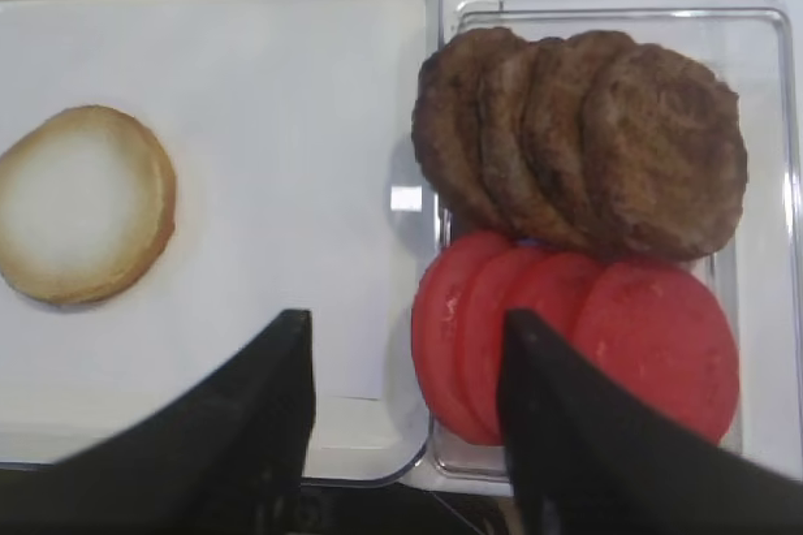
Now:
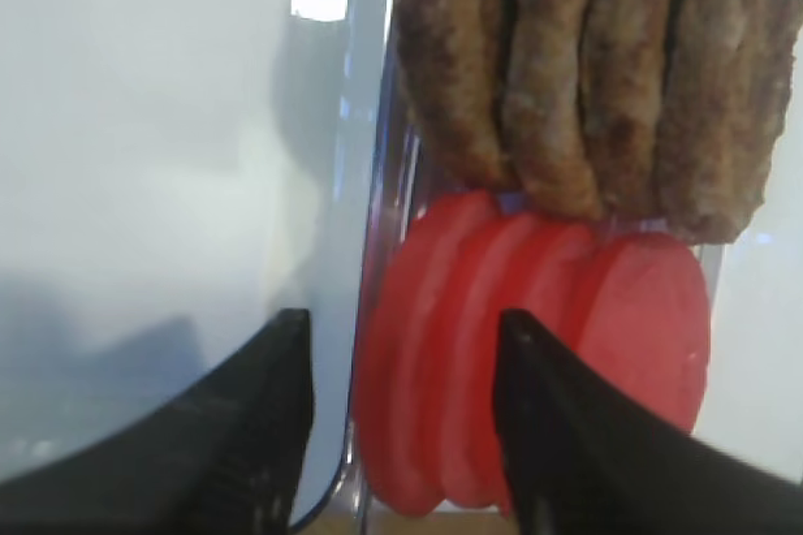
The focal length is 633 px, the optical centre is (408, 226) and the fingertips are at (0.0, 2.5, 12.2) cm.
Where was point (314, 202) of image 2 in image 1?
[412, 267]
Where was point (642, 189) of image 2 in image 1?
[592, 216]
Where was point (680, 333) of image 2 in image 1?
[698, 338]
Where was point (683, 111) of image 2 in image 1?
[593, 161]
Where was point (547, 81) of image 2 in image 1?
[501, 158]
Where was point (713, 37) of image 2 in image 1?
[599, 117]
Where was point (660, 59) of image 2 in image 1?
[571, 135]
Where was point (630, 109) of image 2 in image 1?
[555, 165]
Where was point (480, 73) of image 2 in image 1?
[462, 159]
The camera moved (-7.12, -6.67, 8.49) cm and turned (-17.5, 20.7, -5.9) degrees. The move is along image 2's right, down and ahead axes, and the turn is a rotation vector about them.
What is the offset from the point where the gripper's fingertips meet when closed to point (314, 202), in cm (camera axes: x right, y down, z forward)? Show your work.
Match in image 1: (412, 267)
Lens distortion: small
Corrected for the turn = (412, 267) rotated by (17.5, -20.7, 5.9) degrees = (174, 52)
Parallax in y = 52 - 202 = -150 px
Pixels from centre = 52 - 226 = -174 px
Depth = (focal length · move down - pixels from centre · move ahead) / parallax = (633 · (-6.67) - (-174) · 8.49) / (-150) = (-4222.11 - (-1477.26)) / (-150) = -2744.85 / (-150) = 18.3 cm
Right of the camera = (x - centre x) · depth / focal length = (314 - 408) · 18.3 / 633 = -2.7 cm
Down from the camera = (y - centre y) · depth / focal length = (202 - 226) · 18.3 / 633 = -0.7 cm
Offset = (right, down, depth) - fingertips = (-2.7, -0.7, 18.3) - (0.0, 2.5, 12.2) = (-2.7, -3.2, 6.1) cm
Between the fingers? no
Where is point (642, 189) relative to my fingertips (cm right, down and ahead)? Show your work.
Match in image 1: (592, 216)
Lens distortion: small
Corrected for the turn = (592, 216) rotated by (17.5, -20.7, 5.9) degrees = (370, 26)
Parallax in x = 370 - 642 = -272 px
Pixels from centre = 370 - 408 = -38 px
Depth = (focal length · move right - pixels from centre · move ahead) / parallax = (633 · (-7.12) - (-38) · 8.49) / (-272) = (-4506.96 - (-322.62)) / (-272) = -4184.34 / (-272) = 15.4 cm
Right of the camera = (x - centre x) · depth / focal length = (642 - 408) · 15.4 / 633 = 5.7 cm
Down from the camera = (y - centre y) · depth / focal length = (189 - 226) · 15.4 / 633 = -0.9 cm
Offset = (right, down, depth) - fingertips = (5.7, -0.9, 15.4) - (0.0, 2.5, 12.2) = (5.7, -3.4, 3.2) cm
Between the fingers? no
